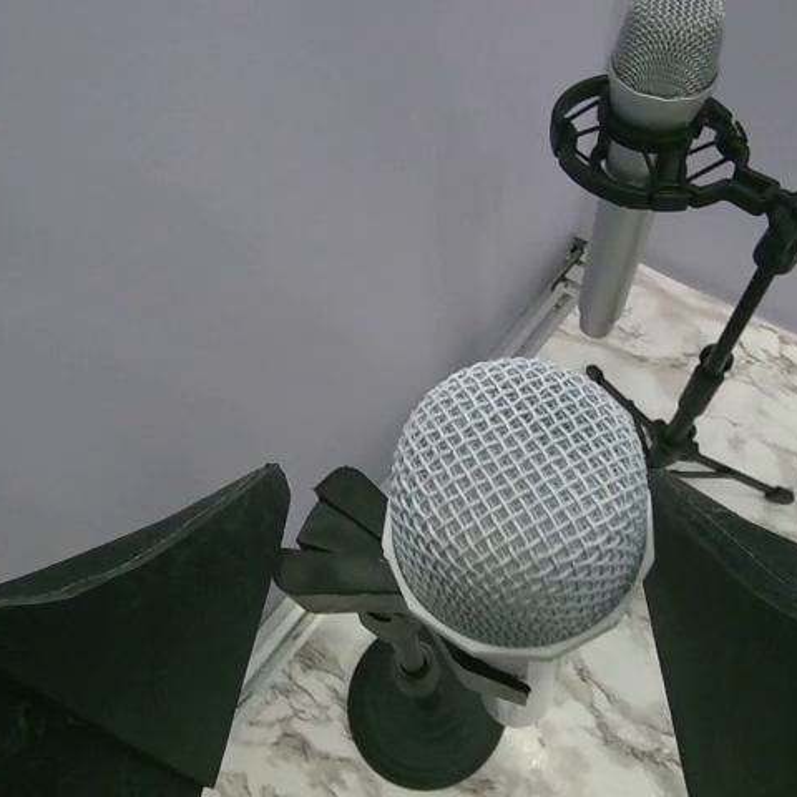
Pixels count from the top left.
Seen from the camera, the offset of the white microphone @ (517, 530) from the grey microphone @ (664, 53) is 6.8 centimetres to the left, 16.8 centimetres down and 15.5 centimetres back.
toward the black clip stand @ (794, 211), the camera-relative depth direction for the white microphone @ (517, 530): farther
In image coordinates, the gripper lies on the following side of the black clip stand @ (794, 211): left.
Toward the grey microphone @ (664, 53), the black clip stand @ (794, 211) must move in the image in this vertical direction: up.
